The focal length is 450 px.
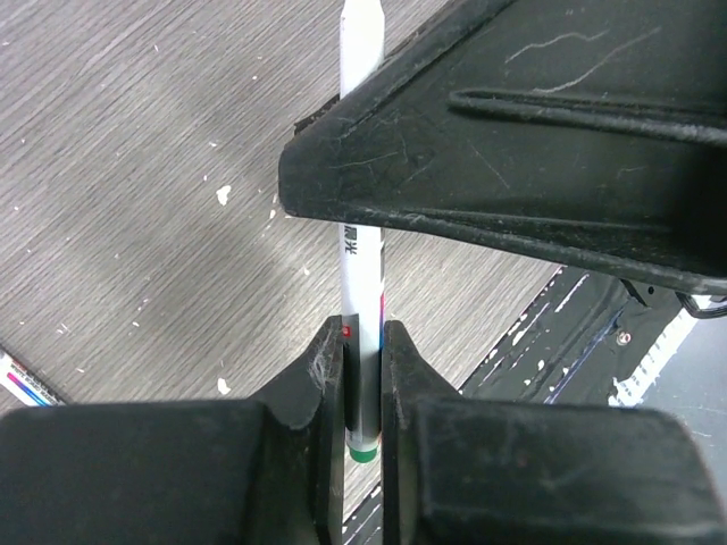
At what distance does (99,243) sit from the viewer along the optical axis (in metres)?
0.23

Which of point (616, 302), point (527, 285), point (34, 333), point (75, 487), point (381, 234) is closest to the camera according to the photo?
point (75, 487)

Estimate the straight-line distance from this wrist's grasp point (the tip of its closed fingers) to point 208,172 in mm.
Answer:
143

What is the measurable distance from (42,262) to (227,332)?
0.10 metres

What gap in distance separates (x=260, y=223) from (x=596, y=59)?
20.5 centimetres

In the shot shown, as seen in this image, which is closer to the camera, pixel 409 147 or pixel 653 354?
pixel 409 147

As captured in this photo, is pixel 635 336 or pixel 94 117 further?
pixel 635 336

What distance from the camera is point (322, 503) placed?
76mm

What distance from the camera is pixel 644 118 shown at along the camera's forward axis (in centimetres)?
7.2

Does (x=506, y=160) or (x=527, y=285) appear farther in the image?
(x=527, y=285)

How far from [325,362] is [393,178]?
1.80 inches

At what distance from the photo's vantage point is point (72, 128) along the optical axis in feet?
0.72

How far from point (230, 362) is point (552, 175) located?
8.37 inches

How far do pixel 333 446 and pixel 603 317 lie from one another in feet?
1.00

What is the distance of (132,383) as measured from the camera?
0.765 ft

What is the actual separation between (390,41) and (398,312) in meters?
0.17

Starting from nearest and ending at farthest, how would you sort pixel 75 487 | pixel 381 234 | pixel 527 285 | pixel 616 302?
1. pixel 75 487
2. pixel 381 234
3. pixel 527 285
4. pixel 616 302

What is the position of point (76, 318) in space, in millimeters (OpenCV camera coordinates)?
(-146, 22, 224)

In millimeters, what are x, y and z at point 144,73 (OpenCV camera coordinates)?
(-114, -104, 229)

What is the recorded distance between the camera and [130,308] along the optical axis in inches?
9.12

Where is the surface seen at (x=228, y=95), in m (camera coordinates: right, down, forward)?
(-0.074, -0.098, 0.243)

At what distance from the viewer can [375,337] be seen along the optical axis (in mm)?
115

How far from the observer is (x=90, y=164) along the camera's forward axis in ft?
0.73

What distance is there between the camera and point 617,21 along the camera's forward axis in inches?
2.64

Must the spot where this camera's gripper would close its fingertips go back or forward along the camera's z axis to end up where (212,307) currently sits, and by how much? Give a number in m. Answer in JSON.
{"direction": "forward", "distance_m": 0.095}

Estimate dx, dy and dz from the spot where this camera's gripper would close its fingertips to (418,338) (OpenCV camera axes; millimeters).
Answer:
(37, 24, 136)

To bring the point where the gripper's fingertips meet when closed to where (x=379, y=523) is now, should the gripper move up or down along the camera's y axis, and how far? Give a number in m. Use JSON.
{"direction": "down", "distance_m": 0.142}
